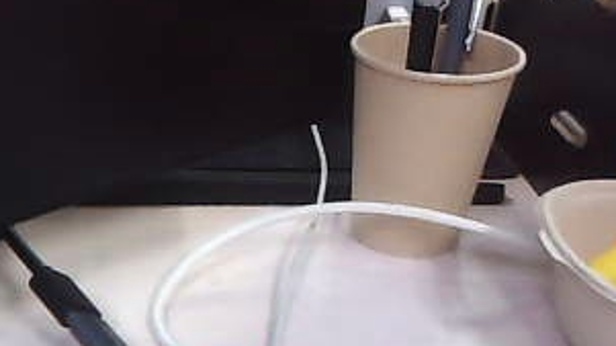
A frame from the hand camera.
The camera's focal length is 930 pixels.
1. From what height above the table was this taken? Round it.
22 cm
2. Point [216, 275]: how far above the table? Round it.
0 cm
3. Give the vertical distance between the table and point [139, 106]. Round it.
8 cm
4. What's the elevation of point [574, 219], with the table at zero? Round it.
4 cm
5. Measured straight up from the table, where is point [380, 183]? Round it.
4 cm
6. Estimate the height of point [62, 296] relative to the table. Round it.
2 cm
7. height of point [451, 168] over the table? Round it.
5 cm
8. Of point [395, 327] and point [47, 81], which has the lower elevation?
point [395, 327]
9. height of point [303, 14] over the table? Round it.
11 cm
